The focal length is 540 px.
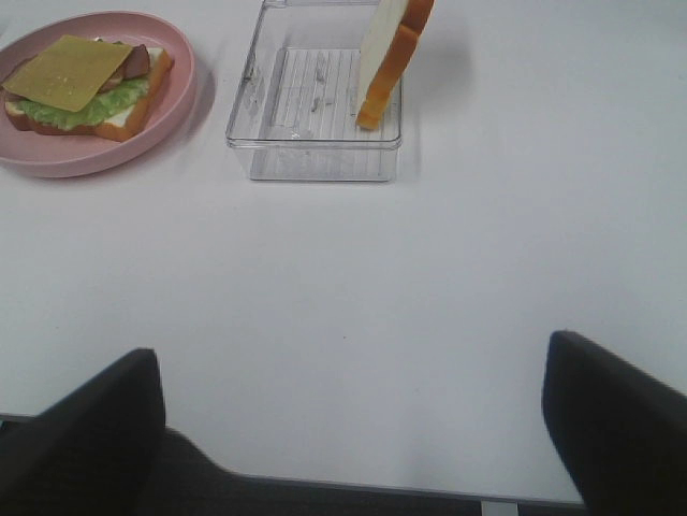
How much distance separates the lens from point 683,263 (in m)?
0.364

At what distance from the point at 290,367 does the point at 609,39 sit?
0.420 meters

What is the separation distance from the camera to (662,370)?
0.323 meters

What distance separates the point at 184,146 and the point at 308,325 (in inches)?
8.07

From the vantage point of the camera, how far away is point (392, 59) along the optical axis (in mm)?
397

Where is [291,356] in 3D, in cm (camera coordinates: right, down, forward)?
(-3.3, 7.5, 34.2)

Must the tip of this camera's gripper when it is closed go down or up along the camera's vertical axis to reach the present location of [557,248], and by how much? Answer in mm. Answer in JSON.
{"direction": "up", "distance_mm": 24}

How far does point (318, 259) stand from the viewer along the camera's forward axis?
384 millimetres

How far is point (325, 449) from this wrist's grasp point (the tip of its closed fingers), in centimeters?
20.9

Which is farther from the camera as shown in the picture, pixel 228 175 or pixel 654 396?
pixel 228 175

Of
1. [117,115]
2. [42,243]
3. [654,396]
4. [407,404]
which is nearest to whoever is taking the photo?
[654,396]

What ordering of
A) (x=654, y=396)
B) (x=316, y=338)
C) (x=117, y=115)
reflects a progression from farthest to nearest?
1. (x=117, y=115)
2. (x=316, y=338)
3. (x=654, y=396)

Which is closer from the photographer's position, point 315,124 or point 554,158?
point 554,158

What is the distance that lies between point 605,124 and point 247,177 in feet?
0.969

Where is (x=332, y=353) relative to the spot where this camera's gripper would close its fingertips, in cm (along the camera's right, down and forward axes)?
(-0.8, 4.2, 22.2)

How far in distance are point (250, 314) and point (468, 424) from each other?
0.154m

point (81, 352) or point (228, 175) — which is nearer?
point (81, 352)

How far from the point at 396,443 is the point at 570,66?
1.205ft

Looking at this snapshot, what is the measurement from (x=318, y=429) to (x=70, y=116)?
32.8 centimetres

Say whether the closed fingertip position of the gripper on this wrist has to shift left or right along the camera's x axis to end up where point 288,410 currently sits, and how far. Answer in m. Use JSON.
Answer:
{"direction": "left", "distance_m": 0.034}

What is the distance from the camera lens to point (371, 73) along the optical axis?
42.4 cm

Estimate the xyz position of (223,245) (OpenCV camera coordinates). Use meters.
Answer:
(-0.089, 0.005, 0.396)

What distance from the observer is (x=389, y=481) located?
298mm

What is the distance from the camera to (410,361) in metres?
0.335

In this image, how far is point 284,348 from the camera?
0.346 meters

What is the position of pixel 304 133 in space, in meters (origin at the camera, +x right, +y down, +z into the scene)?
(-0.034, -0.089, 0.459)

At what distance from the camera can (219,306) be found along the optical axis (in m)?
0.367
